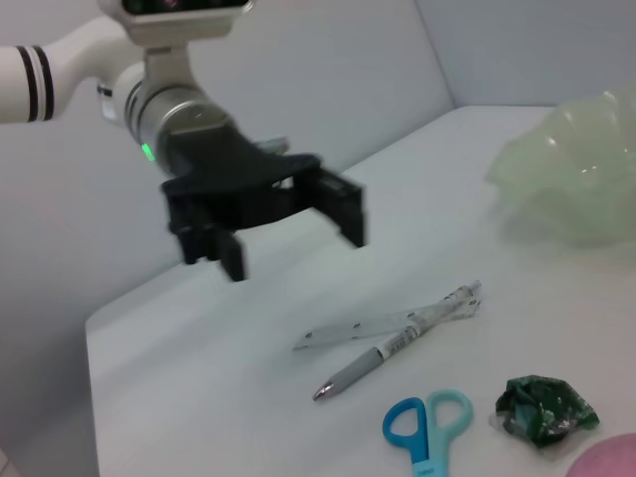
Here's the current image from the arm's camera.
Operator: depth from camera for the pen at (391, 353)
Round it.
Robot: 46 cm
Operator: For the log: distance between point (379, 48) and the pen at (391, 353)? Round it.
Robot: 57 cm
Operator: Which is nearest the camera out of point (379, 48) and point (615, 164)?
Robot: point (615, 164)
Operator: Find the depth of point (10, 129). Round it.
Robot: 78 cm
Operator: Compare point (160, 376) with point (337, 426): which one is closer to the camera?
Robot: point (337, 426)
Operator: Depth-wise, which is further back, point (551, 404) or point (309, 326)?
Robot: point (309, 326)
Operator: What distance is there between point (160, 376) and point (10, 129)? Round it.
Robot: 38 cm
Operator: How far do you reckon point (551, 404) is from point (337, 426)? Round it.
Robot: 14 cm
